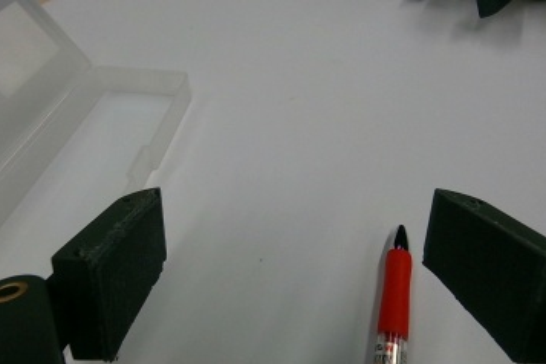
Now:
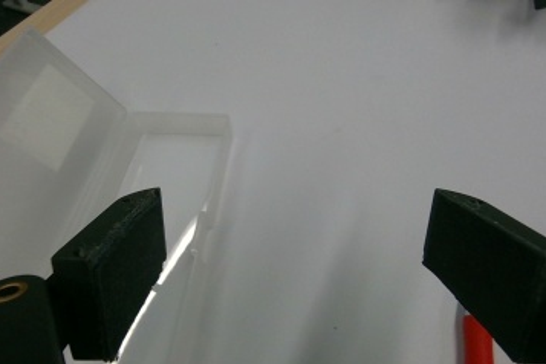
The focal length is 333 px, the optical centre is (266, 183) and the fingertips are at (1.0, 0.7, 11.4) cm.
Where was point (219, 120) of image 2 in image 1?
[177, 78]
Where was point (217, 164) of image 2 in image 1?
[169, 114]
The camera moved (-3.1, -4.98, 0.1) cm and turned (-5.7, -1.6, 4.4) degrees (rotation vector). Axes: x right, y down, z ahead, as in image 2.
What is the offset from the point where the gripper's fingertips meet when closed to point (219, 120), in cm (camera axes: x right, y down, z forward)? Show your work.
Same point in image 1: (177, 78)
Lens distortion: small
Corrected for the turn = (177, 78) rotated by (5.7, 1.6, -4.4) degrees = (175, 48)
Parallax in y = 48 − 120 = -72 px
Pixels from centre = 48 − 183 = -135 px
Depth = (focal length × move down − pixels from centre × move ahead) / parallax = (333 × (-4.98) − (-135) × 0.1) / (-72) = (-1658.34 − (-13.5)) / (-72) = -1644.84 / (-72) = 22.8 cm
Right of the camera = (x − centre x) × depth / focal length = (219 − 266) × 22.8 / 333 = -3.2 cm
Down from the camera = (y − centre y) × depth / focal length = (120 − 183) × 22.8 / 333 = -4.3 cm
From the fingertips = (right, down, depth) − fingertips = (-3.2, -4.3, 22.8) − (1.0, 0.7, 11.4) = (-4.2, -5.0, 11.4) cm
Between the fingers? no
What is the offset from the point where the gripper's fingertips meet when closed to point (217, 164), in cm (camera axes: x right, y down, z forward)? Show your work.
Same point in image 1: (169, 114)
Lens distortion: small
Corrected for the turn = (169, 114) rotated by (5.7, 1.6, -4.4) degrees = (170, 87)
Parallax in y = 87 − 164 = -77 px
Pixels from centre = 87 − 183 = -96 px
Depth = (focal length × move down − pixels from centre × move ahead) / parallax = (333 × (-4.98) − (-96) × 0.1) / (-77) = (-1658.34 − (-9.6)) / (-77) = -1648.74 / (-77) = 21.4 cm
Right of the camera = (x − centre x) × depth / focal length = (217 − 266) × 21.4 / 333 = -3.1 cm
Down from the camera = (y − centre y) × depth / focal length = (164 − 183) × 21.4 / 333 = -1.2 cm
From the fingertips = (right, down, depth) − fingertips = (-3.1, -1.2, 21.4) − (1.0, 0.7, 11.4) = (-4.1, -1.9, 10.0) cm
Between the fingers? no
